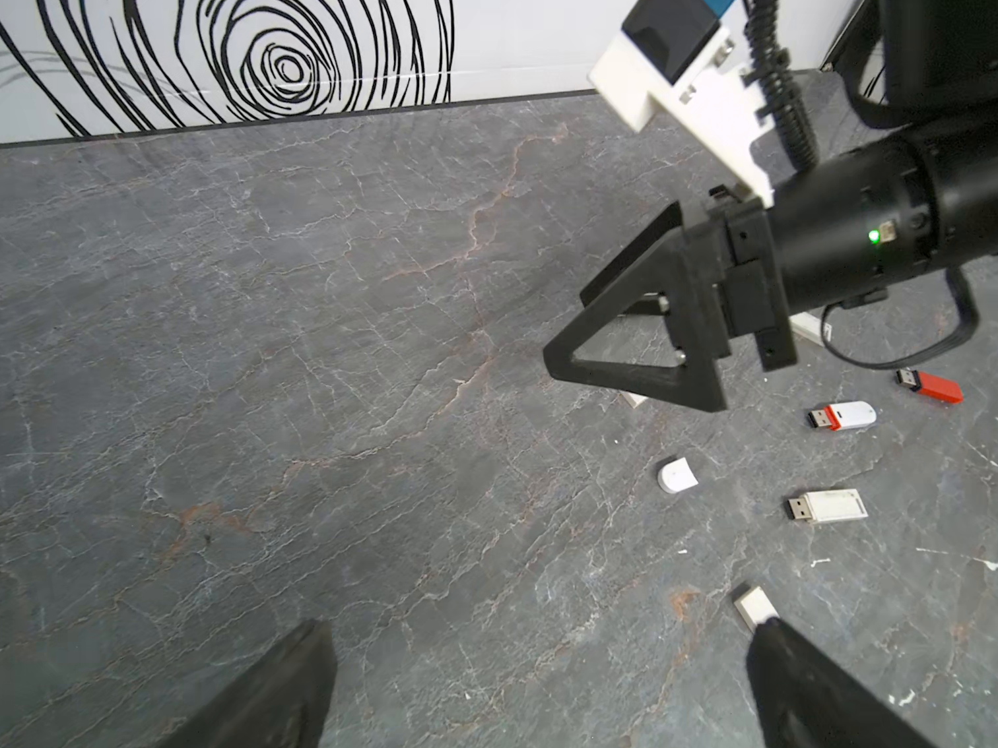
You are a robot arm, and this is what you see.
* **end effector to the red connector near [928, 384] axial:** 10.2 inches
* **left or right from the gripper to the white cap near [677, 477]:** Right
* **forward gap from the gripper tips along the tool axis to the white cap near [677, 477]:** 6.3 inches
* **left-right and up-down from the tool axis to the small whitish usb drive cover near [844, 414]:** Right: 8.9 inches, down: 3.0 inches
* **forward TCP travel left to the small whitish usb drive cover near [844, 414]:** 8.7 inches
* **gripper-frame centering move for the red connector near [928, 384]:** Right: 12.4 inches, down: 2.8 inches
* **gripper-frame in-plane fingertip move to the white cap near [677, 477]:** Right: 3.4 inches, down: 3.3 inches
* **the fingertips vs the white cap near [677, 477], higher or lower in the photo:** Lower
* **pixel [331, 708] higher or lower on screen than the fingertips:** Lower
